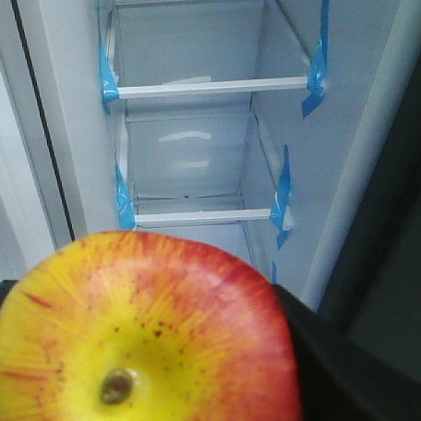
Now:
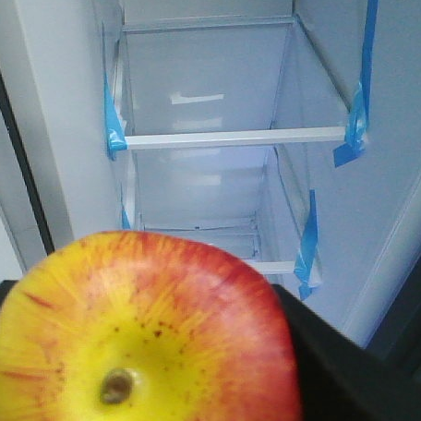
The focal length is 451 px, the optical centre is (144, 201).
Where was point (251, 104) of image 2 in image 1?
[234, 75]
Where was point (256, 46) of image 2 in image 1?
[236, 19]
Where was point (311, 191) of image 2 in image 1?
[285, 146]
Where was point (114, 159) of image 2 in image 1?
[108, 112]
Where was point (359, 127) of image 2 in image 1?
[319, 77]
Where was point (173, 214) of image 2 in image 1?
[163, 182]
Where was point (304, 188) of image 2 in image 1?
[279, 145]
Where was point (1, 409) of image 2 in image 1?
on the gripper
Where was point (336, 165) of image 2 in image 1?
[303, 116]
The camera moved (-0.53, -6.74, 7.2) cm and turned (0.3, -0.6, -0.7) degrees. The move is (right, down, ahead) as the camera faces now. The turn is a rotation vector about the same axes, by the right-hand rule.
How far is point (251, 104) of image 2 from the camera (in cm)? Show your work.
Same point in image 1: (234, 75)
Lens distortion: small
Without the rotation = (234, 75) rotated by (-0.3, 0.6, 0.7) degrees = (240, 78)
Shift in y = 78 − 104 = -26 px
Pixels from centre = 78 − 201 = -123 px
Depth = (focal length × move down − pixels from centre × move ahead) / shift = (451 × (-6.74) − (-123) × 7.2) / (-26) = (-3039.74 − (-885.6)) / (-26) = -2154.14 / (-26) = 82.9 cm
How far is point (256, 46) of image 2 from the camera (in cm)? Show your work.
Same point in image 1: (236, 19)
Lens distortion: small
Without the rotation = (236, 19) rotated by (-0.3, 0.6, 0.7) degrees = (243, 23)
Shift in y = 23 − 46 = -23 px
Pixels from centre = 23 − 201 = -178 px
Depth = (focal length × move down − pixels from centre × move ahead) / shift = (451 × (-6.74) − (-178) × 7.2) / (-23) = (-3039.74 − (-1281.6)) / (-23) = -1758.14 / (-23) = 76.4 cm
